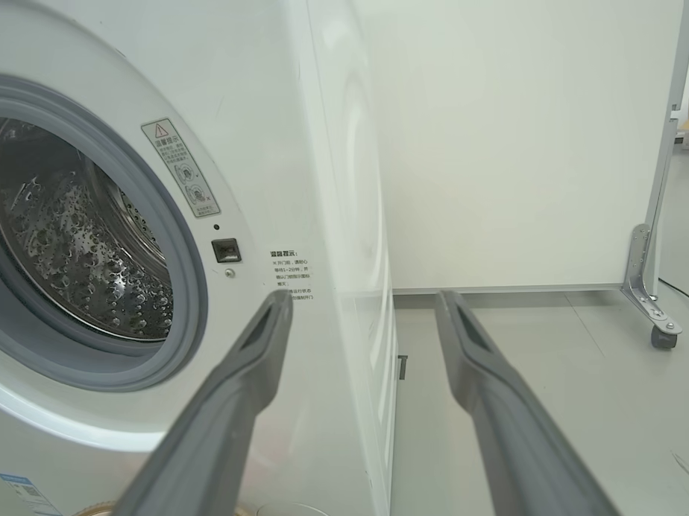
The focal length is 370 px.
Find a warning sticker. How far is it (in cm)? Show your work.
Location: (291, 265)
Edge pixels: (274, 276), (311, 273)
Span in the image = √((311 - 274)² + (276 - 273)²) = 37 px
Real span ≈ 2.8 cm
Depth = focal length × real span / span in the image = 370 × 2.8 / 37 = 28.0 cm
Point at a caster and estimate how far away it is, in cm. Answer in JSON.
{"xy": [663, 339], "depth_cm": 68.9}
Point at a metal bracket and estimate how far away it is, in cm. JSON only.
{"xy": [633, 287], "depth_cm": 80.3}
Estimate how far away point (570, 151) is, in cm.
71.1
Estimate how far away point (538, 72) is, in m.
0.66
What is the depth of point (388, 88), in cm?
71.1
